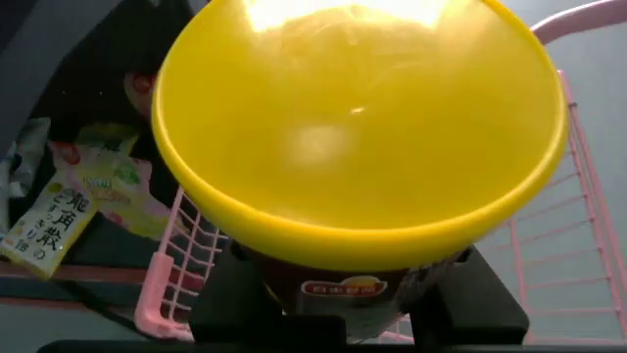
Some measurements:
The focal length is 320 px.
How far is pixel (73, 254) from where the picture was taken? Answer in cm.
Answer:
57.9 cm
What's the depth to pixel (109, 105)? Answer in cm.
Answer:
62.6 cm
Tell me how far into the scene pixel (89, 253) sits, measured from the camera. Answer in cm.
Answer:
58.1 cm
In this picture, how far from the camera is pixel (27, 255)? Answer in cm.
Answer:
55.9 cm
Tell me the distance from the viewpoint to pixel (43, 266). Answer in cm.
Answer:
55.1 cm
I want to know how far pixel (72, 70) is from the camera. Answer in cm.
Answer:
55.1 cm
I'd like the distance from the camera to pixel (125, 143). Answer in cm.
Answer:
65.4 cm
